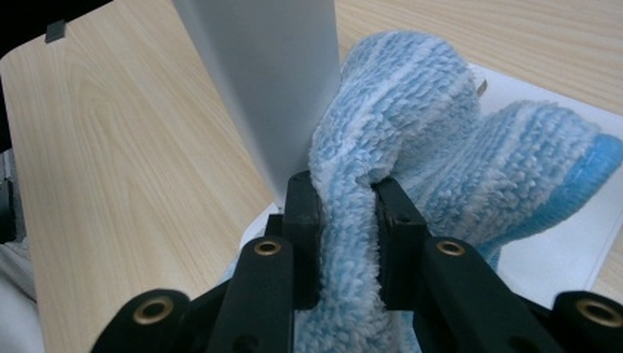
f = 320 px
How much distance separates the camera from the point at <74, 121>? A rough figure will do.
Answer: 259mm, roughly.
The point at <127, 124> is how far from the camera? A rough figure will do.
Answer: 243mm, roughly.
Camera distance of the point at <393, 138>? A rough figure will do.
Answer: It's 91mm away.
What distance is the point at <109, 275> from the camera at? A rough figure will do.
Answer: The camera is 170mm from the point at <109, 275>.
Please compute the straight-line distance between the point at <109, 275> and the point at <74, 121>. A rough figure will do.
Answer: 158mm or so.
